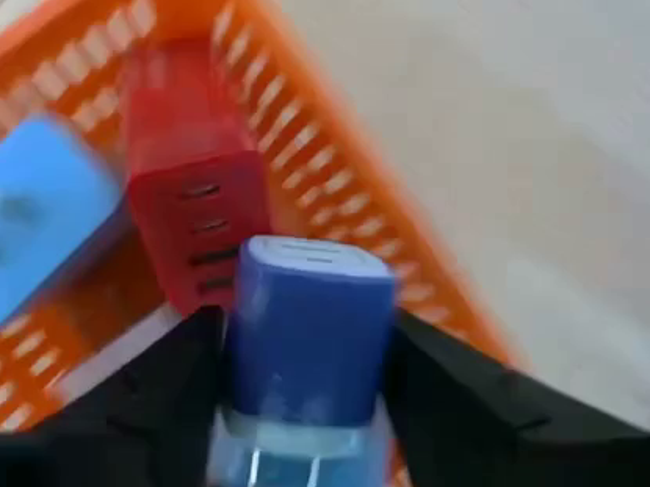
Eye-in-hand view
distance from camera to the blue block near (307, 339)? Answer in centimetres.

around 8.8 cm

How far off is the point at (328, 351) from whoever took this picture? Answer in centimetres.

around 8.9 cm

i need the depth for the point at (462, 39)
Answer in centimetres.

around 17.7 cm

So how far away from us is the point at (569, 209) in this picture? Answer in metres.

around 0.186 m

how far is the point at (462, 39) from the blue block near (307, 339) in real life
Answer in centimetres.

around 13.2 cm

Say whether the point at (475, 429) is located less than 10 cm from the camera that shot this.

yes

